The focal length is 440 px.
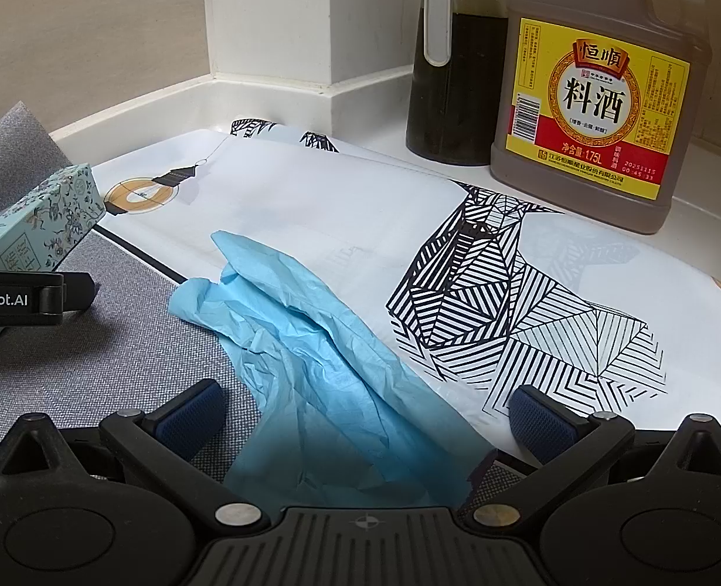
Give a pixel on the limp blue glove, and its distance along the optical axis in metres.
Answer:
(313, 338), 0.146 metres

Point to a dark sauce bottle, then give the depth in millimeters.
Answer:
(458,46), 267 millimeters

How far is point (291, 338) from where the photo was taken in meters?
0.15

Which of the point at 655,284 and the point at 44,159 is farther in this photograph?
the point at 44,159

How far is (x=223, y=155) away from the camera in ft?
1.07

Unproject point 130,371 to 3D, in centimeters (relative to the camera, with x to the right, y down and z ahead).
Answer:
(-9.4, 3.3, 16.2)

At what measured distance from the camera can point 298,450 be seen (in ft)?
0.39

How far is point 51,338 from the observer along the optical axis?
6.86 inches

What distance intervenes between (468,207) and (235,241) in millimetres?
124

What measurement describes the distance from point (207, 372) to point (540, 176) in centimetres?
24.7

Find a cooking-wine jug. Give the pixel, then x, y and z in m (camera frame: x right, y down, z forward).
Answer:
[601,68], at (0.146, -0.136, 0.214)

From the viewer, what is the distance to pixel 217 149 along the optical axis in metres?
0.34

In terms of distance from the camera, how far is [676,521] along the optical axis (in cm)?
4.6

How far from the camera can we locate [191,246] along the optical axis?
0.23 meters

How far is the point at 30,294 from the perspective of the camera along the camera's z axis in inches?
5.05

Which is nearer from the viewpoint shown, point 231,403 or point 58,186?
point 231,403

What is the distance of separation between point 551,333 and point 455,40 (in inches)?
8.46

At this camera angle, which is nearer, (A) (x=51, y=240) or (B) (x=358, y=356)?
(B) (x=358, y=356)

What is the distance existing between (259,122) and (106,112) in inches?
5.34

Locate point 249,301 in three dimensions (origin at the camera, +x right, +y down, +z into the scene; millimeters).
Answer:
(-43, 3, 165)
